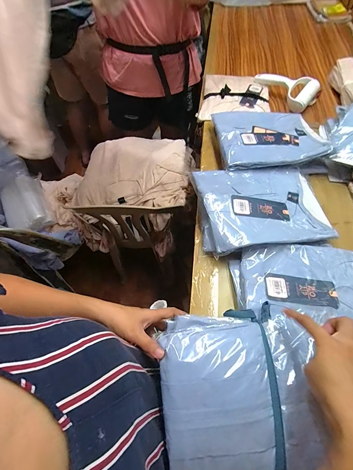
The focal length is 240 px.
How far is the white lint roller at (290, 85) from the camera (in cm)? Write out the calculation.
Edge pixels: (254, 81), (320, 85)
Actual span ≈ 20.5 cm
Span in pixels = √((320 − 254)² + (85 − 81)²) = 66 px
Depth = focal length × actual span / span in pixels = 240 × 20.5 / 66 = 74.5 cm
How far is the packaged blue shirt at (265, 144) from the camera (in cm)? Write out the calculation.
Edge pixels: (220, 151), (330, 143)
Actual span ≈ 28.3 cm
Span in pixels = √((330 − 220)² + (151 − 143)²) = 110 px
Depth = focal length × actual span / span in pixels = 240 × 28.3 / 110 = 61.7 cm
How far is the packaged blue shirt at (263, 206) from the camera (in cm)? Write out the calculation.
Edge pixels: (203, 247), (333, 228)
Actual span ≈ 27.7 cm
Span in pixels = √((333 − 203)² + (247 − 228)²) = 131 px
Depth = focal length × actual span / span in pixels = 240 × 27.7 / 131 = 50.7 cm
